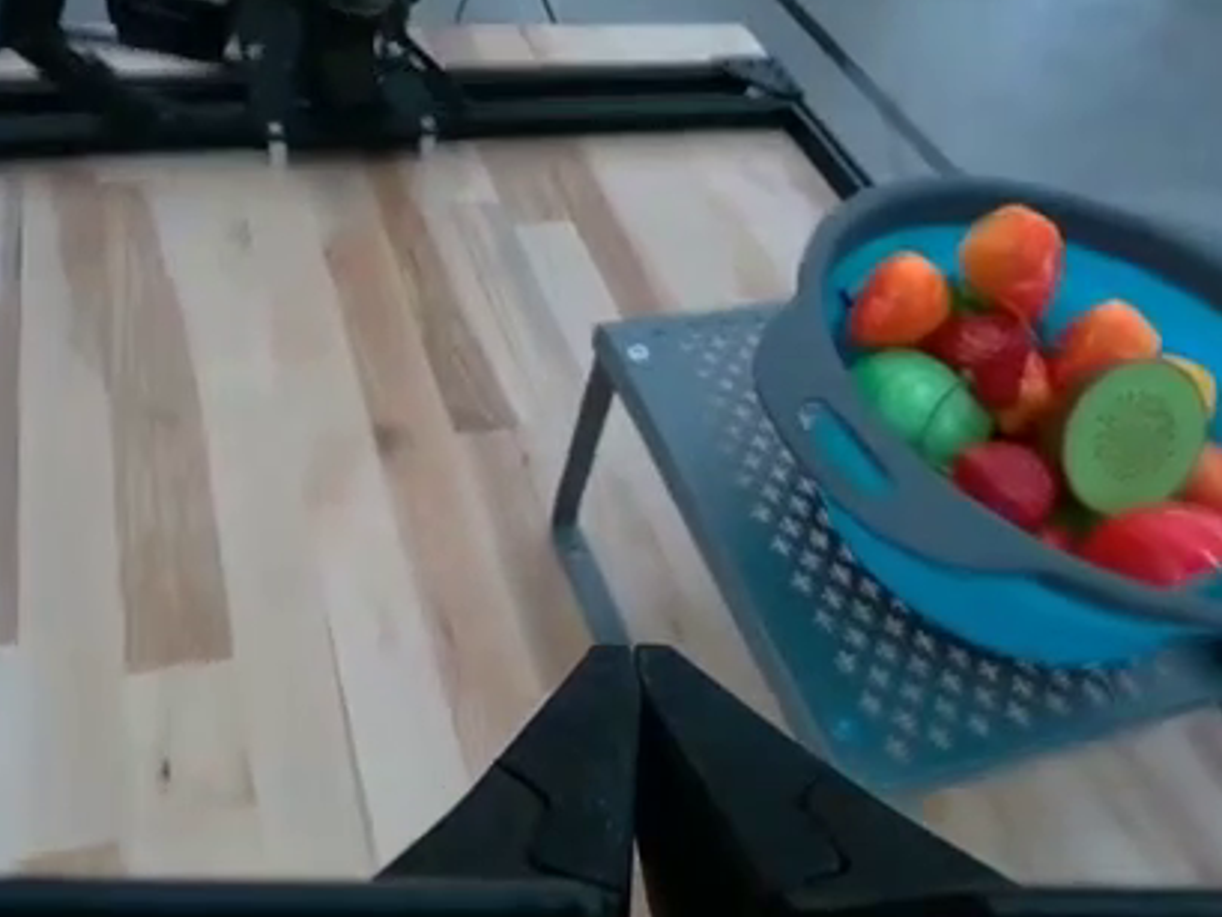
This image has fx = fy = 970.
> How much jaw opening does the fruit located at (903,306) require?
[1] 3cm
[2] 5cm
[1] 3cm
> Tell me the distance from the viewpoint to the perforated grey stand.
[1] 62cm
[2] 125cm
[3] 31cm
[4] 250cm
[3] 31cm
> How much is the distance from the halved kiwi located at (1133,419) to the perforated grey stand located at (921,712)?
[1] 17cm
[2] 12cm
[2] 12cm
